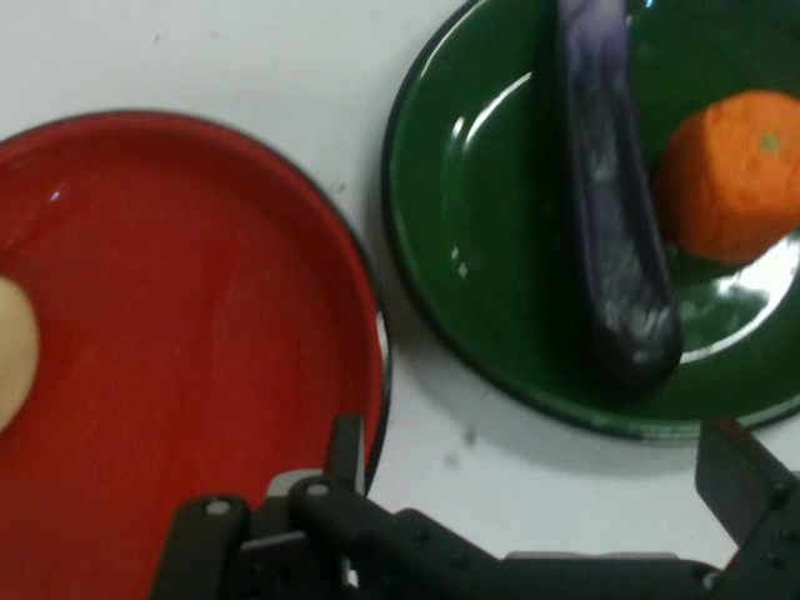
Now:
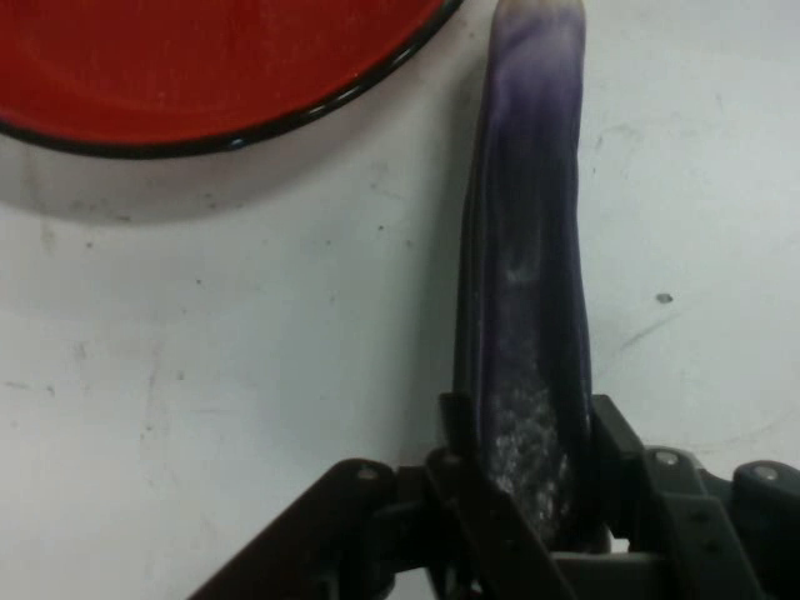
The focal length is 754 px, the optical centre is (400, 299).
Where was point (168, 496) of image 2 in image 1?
out of view
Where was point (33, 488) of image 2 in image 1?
out of view
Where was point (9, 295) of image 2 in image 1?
out of view
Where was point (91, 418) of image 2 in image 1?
out of view
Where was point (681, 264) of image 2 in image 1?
out of view
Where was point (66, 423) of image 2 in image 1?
out of view
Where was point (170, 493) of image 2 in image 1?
out of view
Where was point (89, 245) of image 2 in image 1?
out of view
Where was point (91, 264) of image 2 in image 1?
out of view
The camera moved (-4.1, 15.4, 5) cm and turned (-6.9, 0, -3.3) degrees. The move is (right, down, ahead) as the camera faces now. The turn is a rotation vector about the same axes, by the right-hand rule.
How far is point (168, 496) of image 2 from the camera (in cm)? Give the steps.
Same point in image 1: out of view, so can't triangulate
Depth by eye ≈ 24.6 cm
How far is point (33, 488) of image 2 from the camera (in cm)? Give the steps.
Same point in image 1: out of view, so can't triangulate
Depth by eye ≈ 25.0 cm
